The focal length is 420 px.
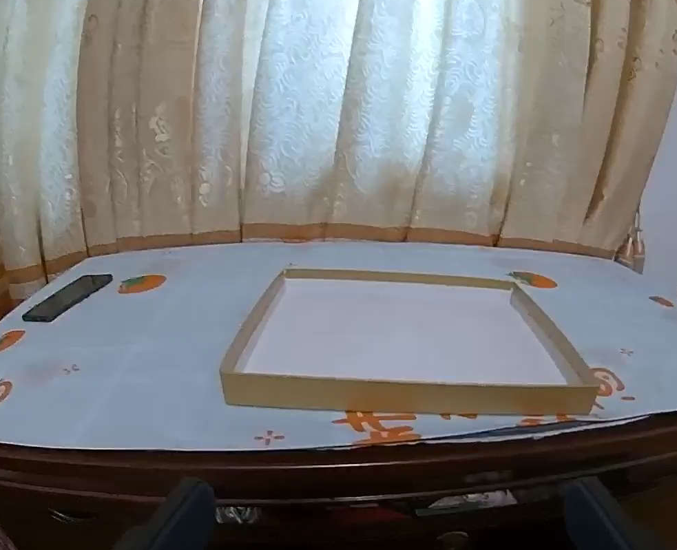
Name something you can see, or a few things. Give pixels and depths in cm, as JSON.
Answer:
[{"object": "smooth printed cover", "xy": [126, 367], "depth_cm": 34.9}]

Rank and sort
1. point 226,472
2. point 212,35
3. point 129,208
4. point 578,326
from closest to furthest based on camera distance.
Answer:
point 226,472, point 578,326, point 212,35, point 129,208

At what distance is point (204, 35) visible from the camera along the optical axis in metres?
0.614

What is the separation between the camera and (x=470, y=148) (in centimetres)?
72.5

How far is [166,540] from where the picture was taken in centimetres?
6.5

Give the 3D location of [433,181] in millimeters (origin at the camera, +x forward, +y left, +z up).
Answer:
(750, -169, 176)

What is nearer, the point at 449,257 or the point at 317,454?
the point at 317,454

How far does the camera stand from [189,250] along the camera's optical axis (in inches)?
29.13

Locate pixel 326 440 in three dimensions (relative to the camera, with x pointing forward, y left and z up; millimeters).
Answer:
(258, 9, -106)

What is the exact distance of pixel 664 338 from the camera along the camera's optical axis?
1.389 feet

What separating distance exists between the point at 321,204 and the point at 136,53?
45.8cm

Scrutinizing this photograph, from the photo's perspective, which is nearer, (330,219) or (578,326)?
(578,326)

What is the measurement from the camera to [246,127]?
2.290 ft

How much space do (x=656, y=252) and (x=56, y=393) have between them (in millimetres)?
1204

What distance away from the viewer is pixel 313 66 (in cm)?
66.1

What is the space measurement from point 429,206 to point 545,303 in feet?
1.054

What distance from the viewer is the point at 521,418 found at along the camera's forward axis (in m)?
0.280

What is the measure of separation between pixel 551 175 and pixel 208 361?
70.2 centimetres
